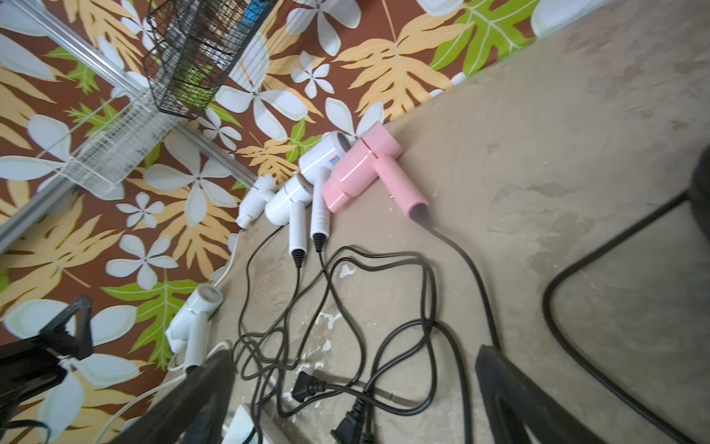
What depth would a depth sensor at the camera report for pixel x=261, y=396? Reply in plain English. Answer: The depth of pixel x=261, y=396 is 0.326m.
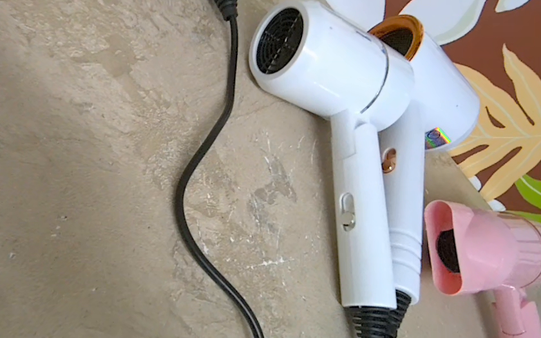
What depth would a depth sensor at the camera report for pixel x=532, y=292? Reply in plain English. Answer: The depth of pixel x=532, y=292 is 0.613m.
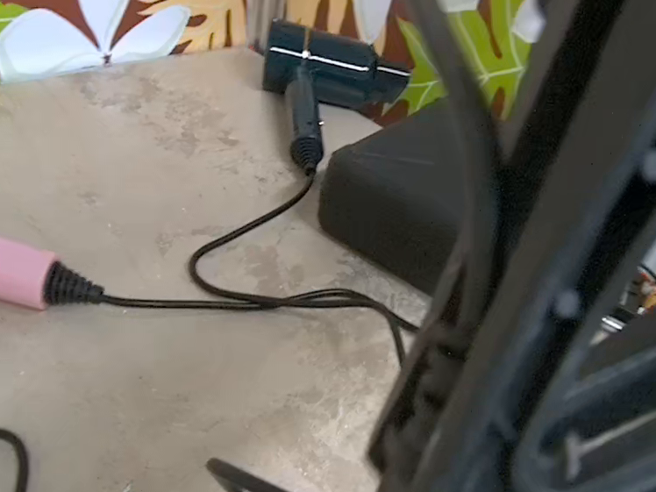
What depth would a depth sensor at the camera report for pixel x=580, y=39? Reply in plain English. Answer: The depth of pixel x=580, y=39 is 0.079m.
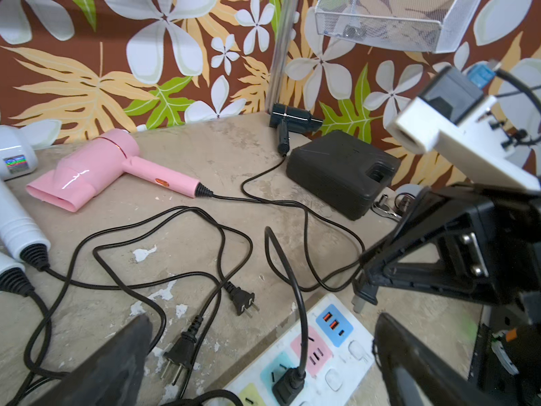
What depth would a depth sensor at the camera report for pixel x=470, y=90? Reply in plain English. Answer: The depth of pixel x=470, y=90 is 0.145m.
